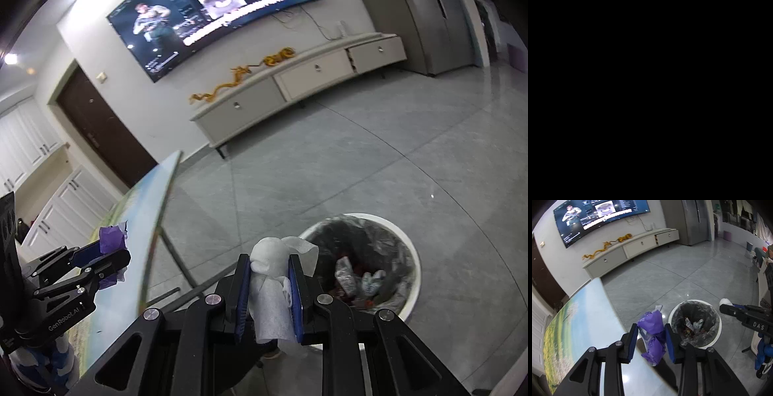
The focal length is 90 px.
Input: The spot at <626, 246> — depth?
a. 235.6 cm
b. 116.3 cm
Output: b
Input: Looking at this photo, what's the depth of the tissue near <725, 302>?
a. 62.0 cm
b. 13.8 cm
c. 29.2 cm
Output: b
Input: What depth would a depth sensor at the camera report for the crumpled purple plastic wrapper near <652, 329>?
a. 5.0 cm
b. 10.2 cm
Output: b
Input: What is the depth separation between the white round trash bin near <673, 311> and the spot at <590, 275>, the farther of the two?
a. 16.3 cm
b. 32.7 cm
c. 132.2 cm
d. 65.7 cm
Output: d
Input: Please verify whether the lens is less than 80 cm from the white TV cabinet near <637, 246>.
a. Yes
b. No
Output: b
